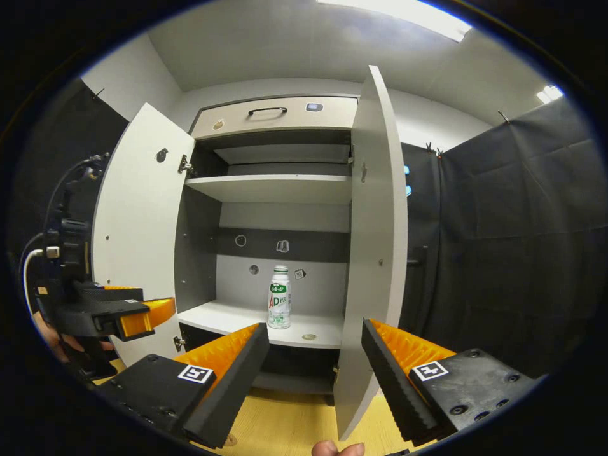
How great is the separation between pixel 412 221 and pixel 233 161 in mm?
961

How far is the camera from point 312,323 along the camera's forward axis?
56.6 cm

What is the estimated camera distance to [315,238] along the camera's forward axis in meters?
0.74

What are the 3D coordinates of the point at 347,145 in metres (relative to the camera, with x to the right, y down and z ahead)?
(0.131, -0.286, 0.567)

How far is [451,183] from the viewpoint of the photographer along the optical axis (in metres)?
0.95

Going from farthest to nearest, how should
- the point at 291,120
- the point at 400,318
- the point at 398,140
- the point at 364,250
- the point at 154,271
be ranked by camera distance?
the point at 400,318 → the point at 291,120 → the point at 154,271 → the point at 364,250 → the point at 398,140

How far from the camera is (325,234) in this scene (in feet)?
2.43

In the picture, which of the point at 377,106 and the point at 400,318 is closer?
the point at 377,106

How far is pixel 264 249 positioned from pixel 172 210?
1.280 feet

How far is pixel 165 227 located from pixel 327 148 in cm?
53.7

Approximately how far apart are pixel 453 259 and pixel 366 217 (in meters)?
0.93

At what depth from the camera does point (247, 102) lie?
503mm

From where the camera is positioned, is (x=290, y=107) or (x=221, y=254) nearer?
(x=290, y=107)

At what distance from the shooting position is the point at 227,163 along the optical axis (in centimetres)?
75.5

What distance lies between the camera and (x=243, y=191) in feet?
2.00

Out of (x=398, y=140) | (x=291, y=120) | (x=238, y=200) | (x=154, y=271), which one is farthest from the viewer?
(x=238, y=200)

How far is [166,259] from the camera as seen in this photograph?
422 mm

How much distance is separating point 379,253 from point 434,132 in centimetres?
178.3

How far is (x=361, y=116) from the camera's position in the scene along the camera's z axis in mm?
324

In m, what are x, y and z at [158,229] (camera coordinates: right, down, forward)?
(-0.345, 0.003, 0.394)

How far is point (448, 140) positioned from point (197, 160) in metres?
1.86

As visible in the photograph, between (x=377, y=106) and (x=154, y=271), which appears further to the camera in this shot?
(x=154, y=271)

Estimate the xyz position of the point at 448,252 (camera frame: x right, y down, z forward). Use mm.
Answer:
(794, 151, 914)
